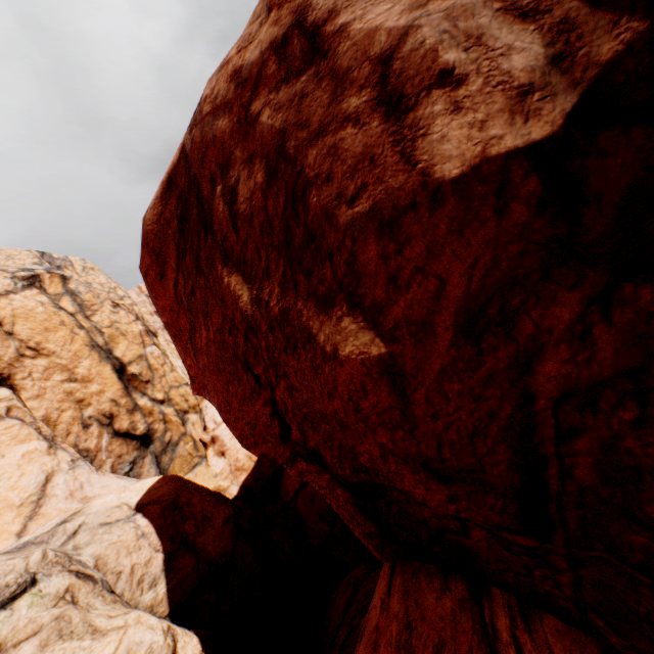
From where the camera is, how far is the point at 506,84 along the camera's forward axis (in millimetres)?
2850

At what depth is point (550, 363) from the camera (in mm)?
2746

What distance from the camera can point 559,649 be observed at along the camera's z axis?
4598 millimetres

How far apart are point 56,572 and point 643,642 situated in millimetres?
10089

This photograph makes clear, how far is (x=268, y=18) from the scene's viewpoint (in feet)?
14.7

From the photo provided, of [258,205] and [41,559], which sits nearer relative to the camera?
[258,205]

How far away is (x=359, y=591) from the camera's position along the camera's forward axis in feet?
34.9

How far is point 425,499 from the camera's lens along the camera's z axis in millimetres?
4062

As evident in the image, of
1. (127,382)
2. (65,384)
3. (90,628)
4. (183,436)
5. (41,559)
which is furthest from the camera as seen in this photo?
(183,436)

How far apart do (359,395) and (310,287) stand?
4.66 feet

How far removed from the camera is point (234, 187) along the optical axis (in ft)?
16.1

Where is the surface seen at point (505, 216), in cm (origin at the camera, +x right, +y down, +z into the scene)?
(151, -94, 277)

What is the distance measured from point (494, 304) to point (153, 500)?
10.8 meters

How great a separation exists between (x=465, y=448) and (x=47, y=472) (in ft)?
55.9

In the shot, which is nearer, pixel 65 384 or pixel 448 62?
pixel 448 62

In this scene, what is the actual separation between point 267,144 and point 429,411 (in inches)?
157

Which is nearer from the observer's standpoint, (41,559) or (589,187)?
(589,187)

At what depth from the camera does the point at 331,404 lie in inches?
162

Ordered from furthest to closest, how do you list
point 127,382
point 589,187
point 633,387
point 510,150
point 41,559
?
point 127,382 → point 41,559 → point 510,150 → point 589,187 → point 633,387

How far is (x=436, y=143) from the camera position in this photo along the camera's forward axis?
9.59ft

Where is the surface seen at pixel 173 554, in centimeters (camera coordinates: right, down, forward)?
(-441, 652, 938)

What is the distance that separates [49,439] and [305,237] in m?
18.0

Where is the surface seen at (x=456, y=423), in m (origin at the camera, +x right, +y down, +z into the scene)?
(1.34, 1.00, 3.39)
